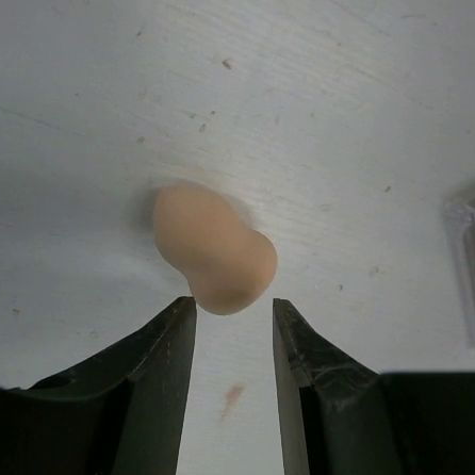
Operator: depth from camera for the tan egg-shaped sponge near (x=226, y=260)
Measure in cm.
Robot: 16.4
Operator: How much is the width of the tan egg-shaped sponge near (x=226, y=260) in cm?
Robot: 3.2
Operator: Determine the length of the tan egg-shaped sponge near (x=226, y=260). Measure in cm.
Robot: 5.6
